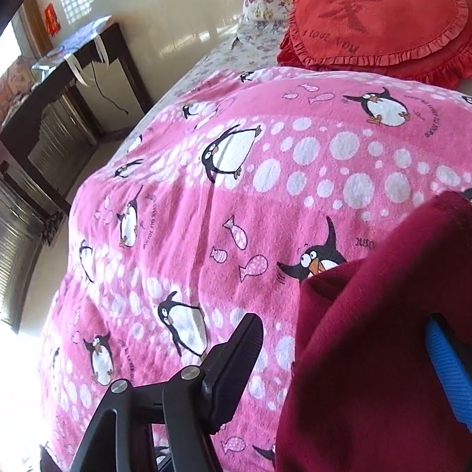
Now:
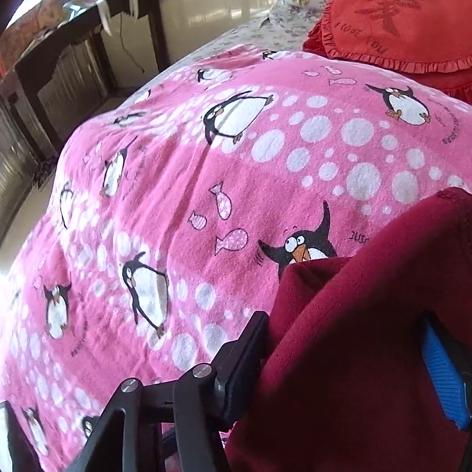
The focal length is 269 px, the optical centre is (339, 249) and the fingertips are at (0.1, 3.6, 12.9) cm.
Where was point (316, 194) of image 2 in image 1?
[318, 211]
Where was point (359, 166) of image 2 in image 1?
[352, 178]
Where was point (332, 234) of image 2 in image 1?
[339, 244]
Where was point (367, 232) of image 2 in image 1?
[370, 236]
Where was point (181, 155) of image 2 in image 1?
[189, 197]
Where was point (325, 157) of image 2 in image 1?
[320, 176]
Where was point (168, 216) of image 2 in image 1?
[190, 256]
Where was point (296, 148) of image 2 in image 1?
[292, 172]
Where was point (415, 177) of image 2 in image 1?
[405, 176]
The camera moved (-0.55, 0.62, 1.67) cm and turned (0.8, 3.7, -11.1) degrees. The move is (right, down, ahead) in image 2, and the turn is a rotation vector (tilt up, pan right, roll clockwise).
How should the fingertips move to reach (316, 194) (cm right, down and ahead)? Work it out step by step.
In image 1: (318, 211)
Lens distortion: small
Without the rotation = (318, 211) rotated by (-0.8, -3.7, 11.1) degrees = (308, 210)
Parallax in y = 210 - 194 = 16 px
Pixels from centre = 210 - 249 = -39 px
Depth = (focal length × move down - pixels from centre × move ahead) / parallax = (269 × 0.62 - (-39) × 1.67) / 16 = (166.78 - (-65.13)) / 16 = 231.91 / 16 = 14.5 cm
Right of the camera = (x - centre x) × depth / focal length = (316 - 339) × 14.5 / 269 = -1.2 cm
Down from the camera = (y - centre y) × depth / focal length = (194 - 249) × 14.5 / 269 = -3.0 cm
From the fingertips = (right, down, depth) - fingertips = (-1.2, -3.0, 14.5) - (0.1, 3.6, 12.9) = (-1.3, -6.6, 1.6) cm
Is that point where the fingertips would close? no
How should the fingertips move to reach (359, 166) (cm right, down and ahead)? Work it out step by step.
In image 1: (352, 178)
Lens distortion: small
Without the rotation = (352, 178) rotated by (-0.8, -3.7, 11.1) degrees = (348, 184)
Parallax in y = 184 - 166 = 18 px
Pixels from centre = 184 - 249 = -65 px
Depth = (focal length × move down - pixels from centre × move ahead) / parallax = (269 × 0.62 - (-65) × 1.67) / 18 = (166.78 - (-108.55)) / 18 = 275.33 / 18 = 15.3 cm
Right of the camera ≈ 1.2 cm
Down from the camera ≈ -4.9 cm
From the fingertips = (right, down, depth) - fingertips = (1.2, -4.9, 15.3) - (0.1, 3.6, 12.9) = (1.1, -8.5, 2.4) cm
Is that point where the fingertips would close? no
